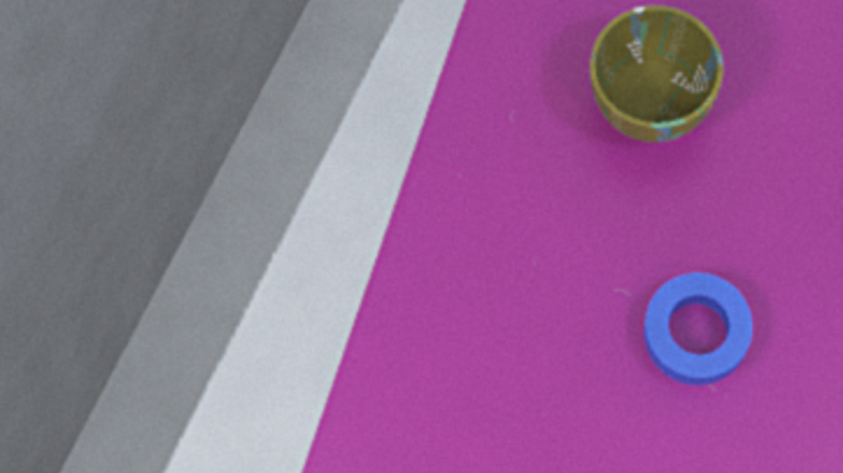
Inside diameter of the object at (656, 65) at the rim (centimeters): 6.5
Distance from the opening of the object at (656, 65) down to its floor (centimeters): 4.6
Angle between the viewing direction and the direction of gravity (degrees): 18
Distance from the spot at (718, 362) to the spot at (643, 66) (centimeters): 17.6
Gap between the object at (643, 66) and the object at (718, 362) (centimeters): 7.3
